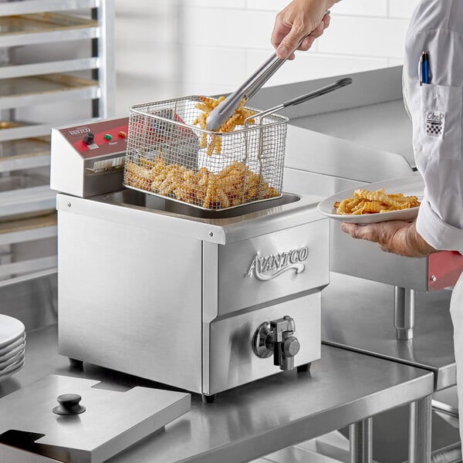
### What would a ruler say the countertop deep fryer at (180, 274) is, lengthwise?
~0.46 meters

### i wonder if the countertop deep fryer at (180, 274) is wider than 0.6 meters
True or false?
False

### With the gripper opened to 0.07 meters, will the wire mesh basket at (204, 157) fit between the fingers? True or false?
False

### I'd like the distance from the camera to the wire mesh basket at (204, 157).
~2.39 meters

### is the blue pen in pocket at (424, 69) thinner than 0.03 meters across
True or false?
True

